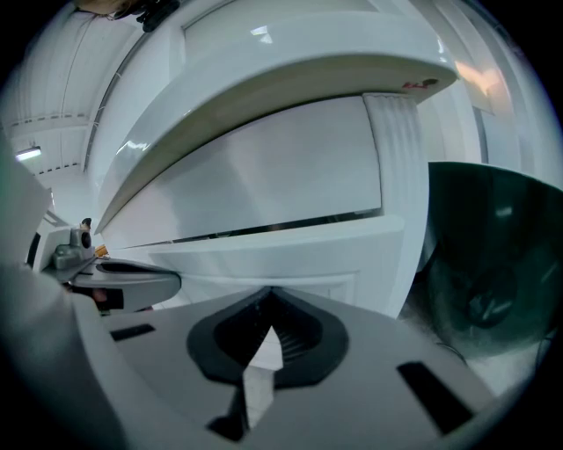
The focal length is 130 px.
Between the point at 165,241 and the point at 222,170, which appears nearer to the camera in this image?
the point at 222,170

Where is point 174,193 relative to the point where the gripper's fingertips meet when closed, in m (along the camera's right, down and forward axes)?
(-0.109, -0.087, 0.018)

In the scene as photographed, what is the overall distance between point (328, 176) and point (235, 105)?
3.09 inches

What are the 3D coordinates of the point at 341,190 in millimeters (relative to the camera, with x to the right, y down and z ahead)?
(48, -26, 92)

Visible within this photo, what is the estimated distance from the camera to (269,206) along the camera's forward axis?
0.355ft

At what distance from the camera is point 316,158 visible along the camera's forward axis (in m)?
0.088

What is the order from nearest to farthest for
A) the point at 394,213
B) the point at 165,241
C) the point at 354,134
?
1. the point at 354,134
2. the point at 394,213
3. the point at 165,241

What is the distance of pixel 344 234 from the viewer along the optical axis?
0.282 ft

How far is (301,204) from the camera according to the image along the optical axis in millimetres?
102

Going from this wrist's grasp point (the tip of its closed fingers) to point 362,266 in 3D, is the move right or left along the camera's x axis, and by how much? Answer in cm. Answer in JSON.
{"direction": "right", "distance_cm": 7.2}

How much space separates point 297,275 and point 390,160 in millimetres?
114

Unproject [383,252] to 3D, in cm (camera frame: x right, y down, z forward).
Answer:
(7.7, 2.1, 8.0)

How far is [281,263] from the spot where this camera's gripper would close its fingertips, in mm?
25

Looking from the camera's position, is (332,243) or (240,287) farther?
(240,287)

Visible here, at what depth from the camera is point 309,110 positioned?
0.076m

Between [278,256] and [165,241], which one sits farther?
[165,241]

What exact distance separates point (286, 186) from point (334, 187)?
0.121 feet

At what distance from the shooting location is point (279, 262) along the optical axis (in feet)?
0.331

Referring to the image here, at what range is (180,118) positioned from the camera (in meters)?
0.068

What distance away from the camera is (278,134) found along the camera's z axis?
8.7 cm

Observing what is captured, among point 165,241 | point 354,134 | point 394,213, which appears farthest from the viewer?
point 165,241

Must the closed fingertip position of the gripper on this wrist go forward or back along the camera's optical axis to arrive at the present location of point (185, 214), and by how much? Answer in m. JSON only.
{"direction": "forward", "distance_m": 0.024}

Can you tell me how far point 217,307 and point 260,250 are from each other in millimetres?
50

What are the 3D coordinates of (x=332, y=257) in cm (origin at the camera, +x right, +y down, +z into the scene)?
(4.0, 2.5, 9.2)

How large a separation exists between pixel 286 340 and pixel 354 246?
0.088 m

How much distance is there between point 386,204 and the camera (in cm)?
9.1

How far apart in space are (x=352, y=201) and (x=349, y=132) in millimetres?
51
